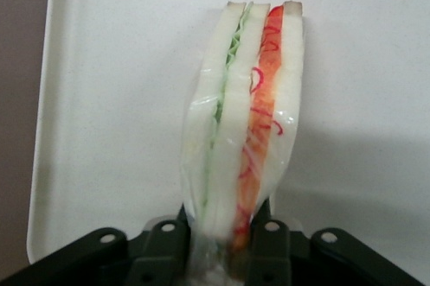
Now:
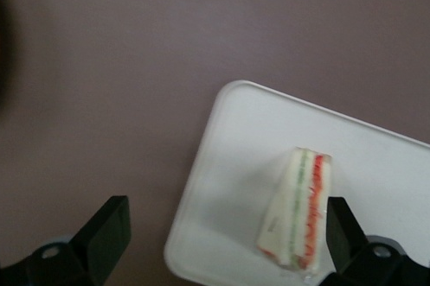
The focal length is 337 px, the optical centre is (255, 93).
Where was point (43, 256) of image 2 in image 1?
on the gripper
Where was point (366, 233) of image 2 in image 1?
[399, 155]
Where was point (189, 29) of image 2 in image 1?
out of view
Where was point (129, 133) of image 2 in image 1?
out of view
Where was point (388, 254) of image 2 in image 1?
on the gripper
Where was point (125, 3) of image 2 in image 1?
out of view
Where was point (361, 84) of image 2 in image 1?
out of view
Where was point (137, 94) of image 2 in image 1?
out of view
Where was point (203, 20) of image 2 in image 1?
out of view
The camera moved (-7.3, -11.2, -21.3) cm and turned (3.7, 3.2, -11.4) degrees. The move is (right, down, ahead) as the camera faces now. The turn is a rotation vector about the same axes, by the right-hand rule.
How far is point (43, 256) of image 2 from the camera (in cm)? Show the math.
Same point in image 1: it moves with the camera, so can't triangulate
Depth: about 10.1 cm
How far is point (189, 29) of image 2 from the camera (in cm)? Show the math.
Same point in image 1: out of view, so can't triangulate
Depth: about 43.2 cm
